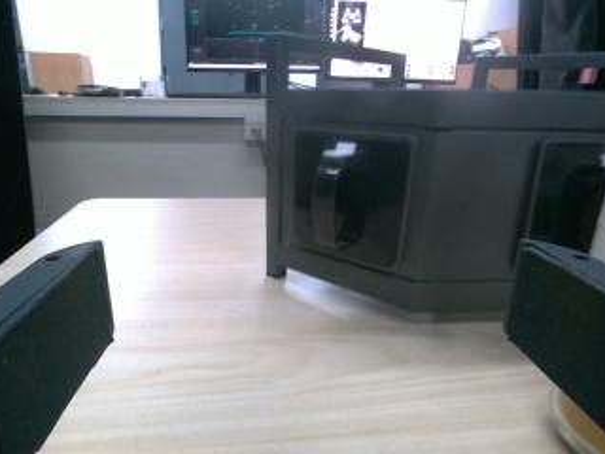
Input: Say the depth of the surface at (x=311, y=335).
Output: 224 millimeters.
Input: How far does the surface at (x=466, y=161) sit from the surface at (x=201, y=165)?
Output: 1449 millimeters.
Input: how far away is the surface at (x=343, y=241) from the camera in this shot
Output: 248 millimeters.
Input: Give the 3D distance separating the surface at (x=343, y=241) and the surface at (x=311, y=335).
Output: 59 millimeters.
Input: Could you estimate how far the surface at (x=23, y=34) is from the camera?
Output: 3458 millimeters.
